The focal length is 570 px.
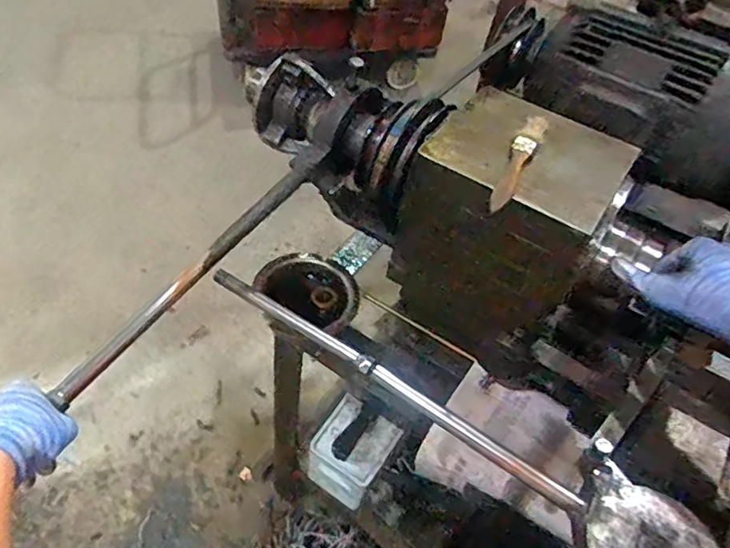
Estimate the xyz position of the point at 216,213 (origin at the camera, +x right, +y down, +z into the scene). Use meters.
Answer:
(-0.521, -0.213, 1.942)

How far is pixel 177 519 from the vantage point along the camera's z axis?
4.066 ft

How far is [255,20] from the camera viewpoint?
7.304ft

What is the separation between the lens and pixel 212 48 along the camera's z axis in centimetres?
236.5

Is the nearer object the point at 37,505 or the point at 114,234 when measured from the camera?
the point at 37,505

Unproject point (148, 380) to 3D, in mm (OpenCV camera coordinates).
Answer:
(-560, 274, 1426)

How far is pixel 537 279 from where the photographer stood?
0.564m

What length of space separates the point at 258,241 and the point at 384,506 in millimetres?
1037

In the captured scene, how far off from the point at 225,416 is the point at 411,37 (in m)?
1.621

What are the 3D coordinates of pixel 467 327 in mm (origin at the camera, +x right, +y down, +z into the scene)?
(113, 60, 635)

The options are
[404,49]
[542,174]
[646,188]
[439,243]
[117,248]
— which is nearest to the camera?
[542,174]

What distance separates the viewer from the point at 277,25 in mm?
2236

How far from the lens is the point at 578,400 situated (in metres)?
0.620

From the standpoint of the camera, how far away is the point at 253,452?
1360 mm

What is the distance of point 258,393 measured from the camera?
4.772ft

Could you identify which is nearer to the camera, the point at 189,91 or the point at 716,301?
the point at 716,301

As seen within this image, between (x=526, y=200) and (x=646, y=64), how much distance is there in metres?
0.395

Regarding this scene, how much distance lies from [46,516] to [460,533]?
0.892m

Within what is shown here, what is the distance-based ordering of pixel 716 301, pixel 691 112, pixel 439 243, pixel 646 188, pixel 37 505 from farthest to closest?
pixel 37 505
pixel 646 188
pixel 691 112
pixel 439 243
pixel 716 301

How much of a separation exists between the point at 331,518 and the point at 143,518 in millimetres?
416

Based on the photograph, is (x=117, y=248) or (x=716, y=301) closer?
(x=716, y=301)

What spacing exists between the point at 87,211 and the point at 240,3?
1063mm

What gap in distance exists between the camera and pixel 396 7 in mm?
2143
